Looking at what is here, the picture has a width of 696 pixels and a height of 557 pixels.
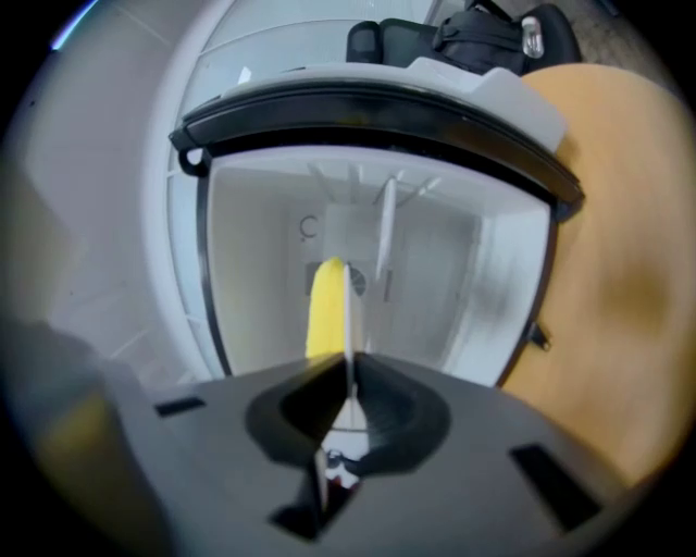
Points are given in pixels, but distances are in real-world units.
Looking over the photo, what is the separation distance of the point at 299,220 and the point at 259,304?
0.610 ft

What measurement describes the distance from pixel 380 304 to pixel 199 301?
54.3 centimetres

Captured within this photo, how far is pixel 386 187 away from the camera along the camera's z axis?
0.17 m

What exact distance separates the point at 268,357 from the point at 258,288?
0.13 meters

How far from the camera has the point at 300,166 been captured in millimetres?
136

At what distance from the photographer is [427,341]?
0.38 m

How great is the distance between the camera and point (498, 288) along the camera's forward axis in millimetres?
212

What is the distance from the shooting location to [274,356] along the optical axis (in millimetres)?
282

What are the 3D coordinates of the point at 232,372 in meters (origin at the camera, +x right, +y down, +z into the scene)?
(-0.167, 0.139, 0.181)

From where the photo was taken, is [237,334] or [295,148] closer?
[295,148]

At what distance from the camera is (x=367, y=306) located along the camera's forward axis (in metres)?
0.36

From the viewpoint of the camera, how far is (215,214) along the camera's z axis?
0.14m

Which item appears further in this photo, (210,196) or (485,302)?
(485,302)

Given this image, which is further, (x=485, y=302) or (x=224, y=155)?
(x=485, y=302)

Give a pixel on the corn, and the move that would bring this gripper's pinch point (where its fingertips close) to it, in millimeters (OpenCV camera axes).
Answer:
(324,311), offset (-16, -20, 34)

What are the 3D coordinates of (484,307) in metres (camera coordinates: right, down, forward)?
(0.239, 0.059, 0.241)

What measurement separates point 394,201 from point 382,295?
232 mm

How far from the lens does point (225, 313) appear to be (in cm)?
16.7

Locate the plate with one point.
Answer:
(348, 311)
